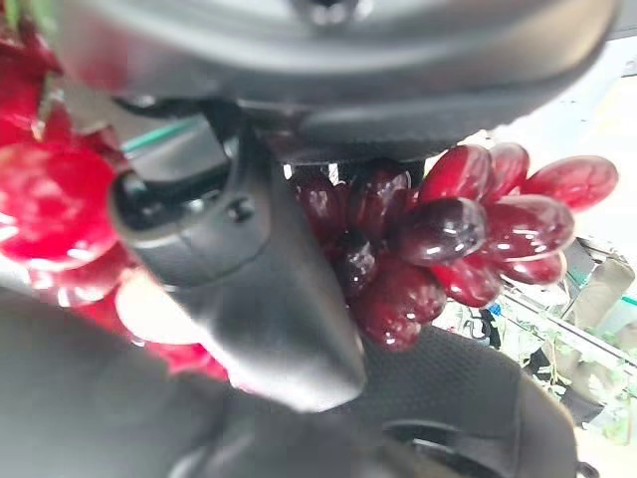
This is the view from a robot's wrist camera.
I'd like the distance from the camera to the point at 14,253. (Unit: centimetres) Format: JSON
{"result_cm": 6.9}
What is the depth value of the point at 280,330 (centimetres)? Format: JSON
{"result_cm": 6.6}
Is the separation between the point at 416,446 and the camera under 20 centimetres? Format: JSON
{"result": true}
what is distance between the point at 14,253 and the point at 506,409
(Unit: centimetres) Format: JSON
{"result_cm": 15.6}
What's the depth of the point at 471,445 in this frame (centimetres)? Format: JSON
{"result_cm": 10.1}
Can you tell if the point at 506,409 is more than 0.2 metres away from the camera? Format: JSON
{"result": false}
